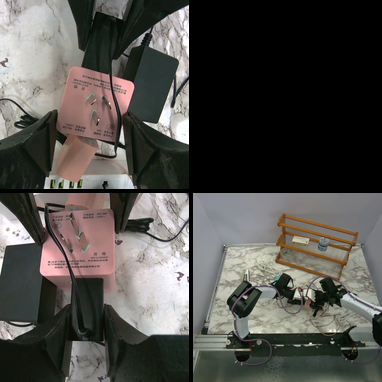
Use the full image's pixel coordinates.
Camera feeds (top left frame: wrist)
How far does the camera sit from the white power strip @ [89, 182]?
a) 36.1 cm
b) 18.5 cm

b

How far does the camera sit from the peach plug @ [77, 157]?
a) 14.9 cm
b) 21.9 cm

a

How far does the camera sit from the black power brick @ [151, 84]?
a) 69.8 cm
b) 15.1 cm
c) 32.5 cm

b

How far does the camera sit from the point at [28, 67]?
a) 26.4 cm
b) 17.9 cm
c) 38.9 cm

b

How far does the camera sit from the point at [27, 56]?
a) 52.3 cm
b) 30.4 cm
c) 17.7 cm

c

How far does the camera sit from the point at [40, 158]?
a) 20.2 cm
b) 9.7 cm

b

